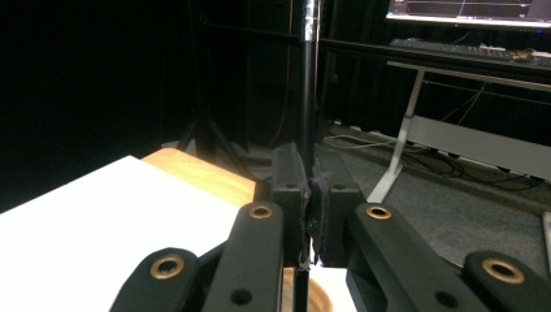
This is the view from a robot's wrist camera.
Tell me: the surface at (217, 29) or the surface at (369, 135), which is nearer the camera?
The surface at (217, 29).
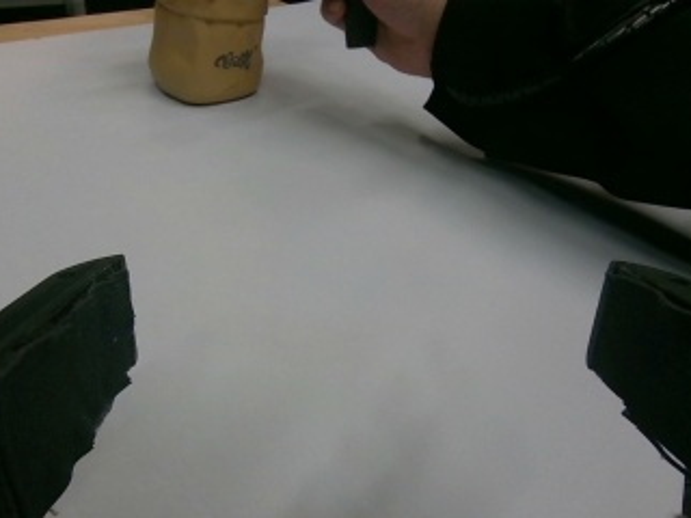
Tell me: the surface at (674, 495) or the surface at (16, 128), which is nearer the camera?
The surface at (674, 495).
